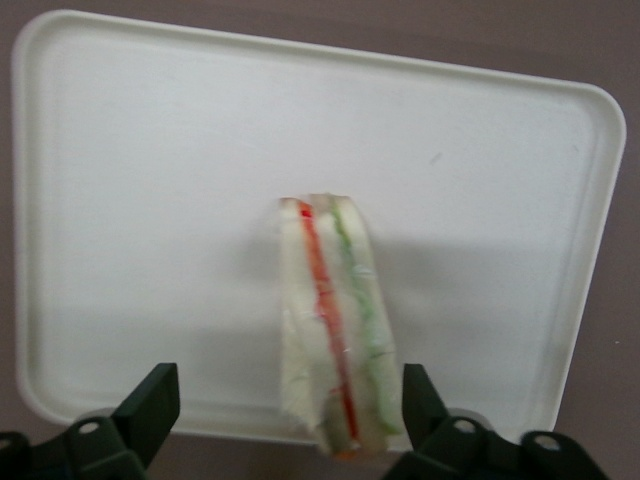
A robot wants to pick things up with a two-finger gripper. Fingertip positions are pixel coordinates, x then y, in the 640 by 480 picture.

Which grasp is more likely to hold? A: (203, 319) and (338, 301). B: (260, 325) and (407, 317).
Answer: B

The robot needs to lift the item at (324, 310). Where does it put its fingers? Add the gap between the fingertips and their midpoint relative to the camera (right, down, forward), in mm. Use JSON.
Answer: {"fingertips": [[269, 337], [398, 327]], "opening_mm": 75, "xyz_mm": [7, 51, 225]}

